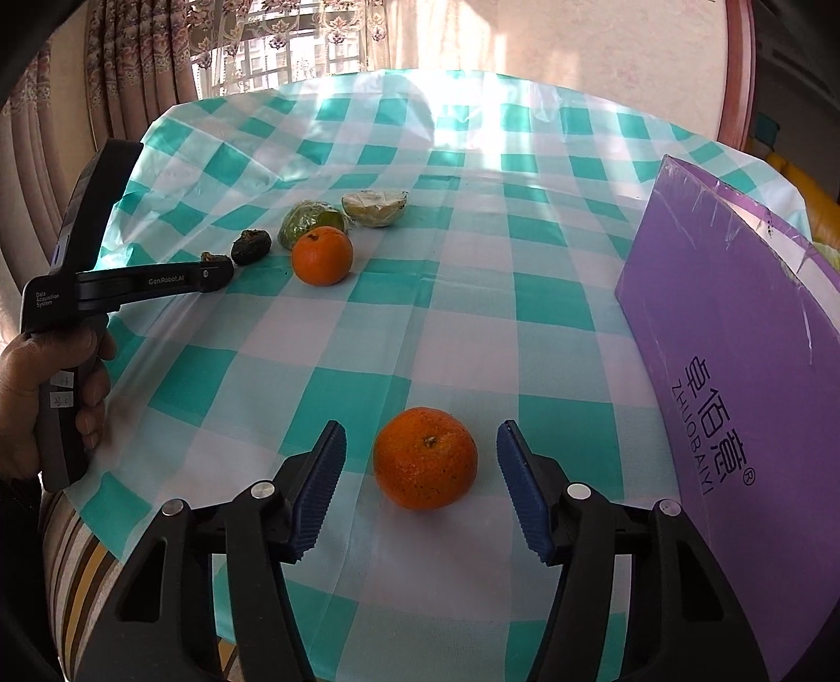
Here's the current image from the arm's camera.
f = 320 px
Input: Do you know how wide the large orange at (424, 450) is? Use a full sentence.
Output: Measured across, the large orange at (424, 450) comes to 3.9cm.
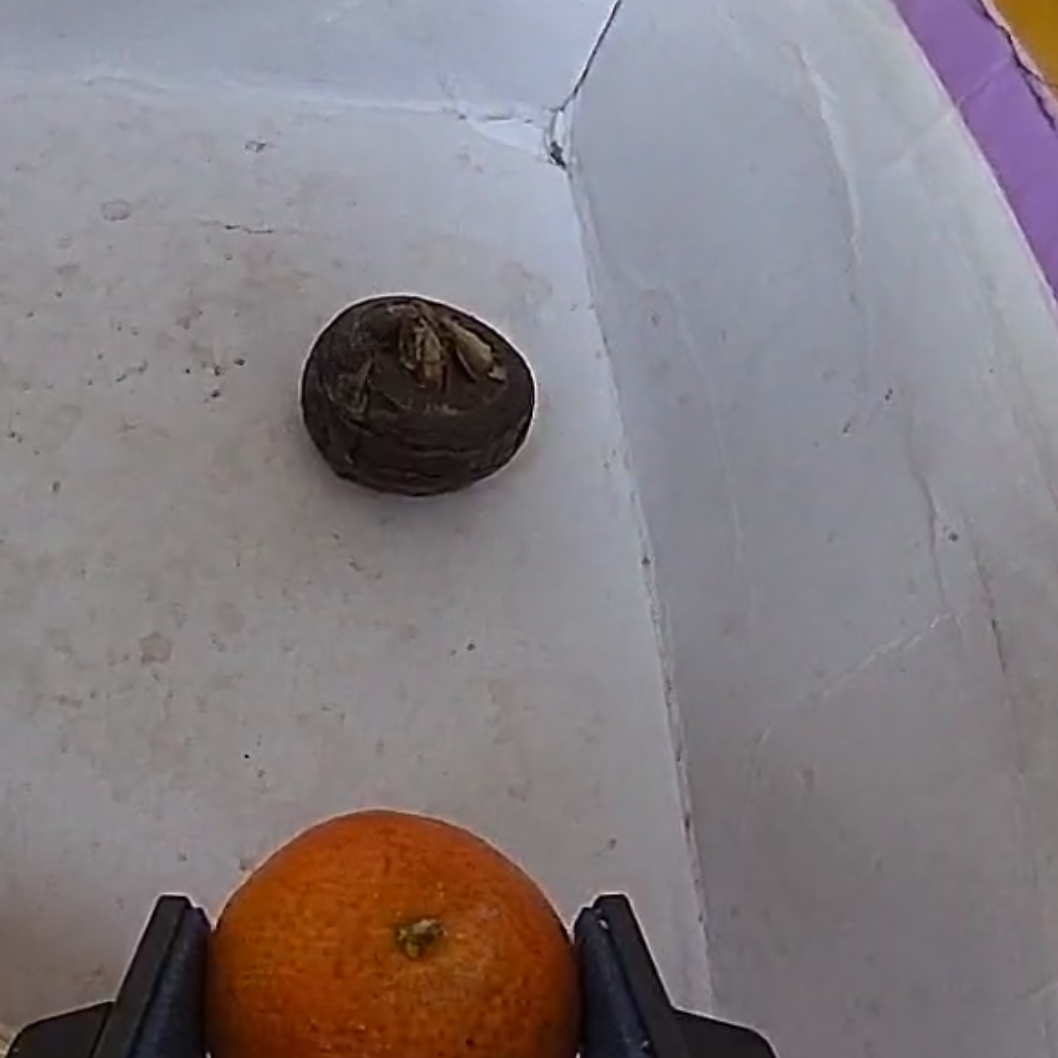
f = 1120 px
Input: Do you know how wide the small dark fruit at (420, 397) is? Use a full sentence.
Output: Measured across, the small dark fruit at (420, 397) comes to 4.1cm.
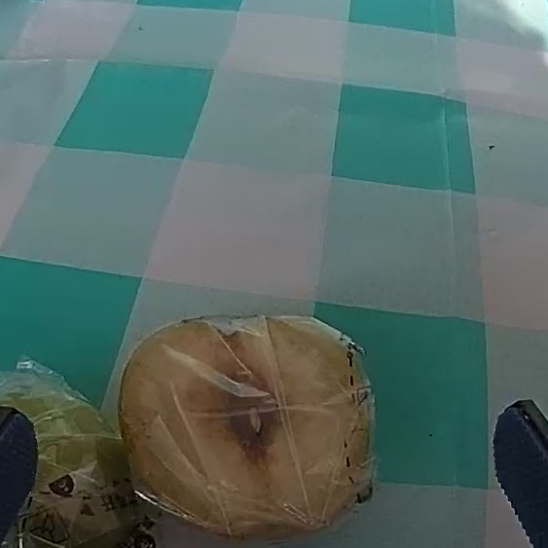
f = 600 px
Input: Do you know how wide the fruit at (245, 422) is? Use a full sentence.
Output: Measured across, the fruit at (245, 422) comes to 5.8cm.
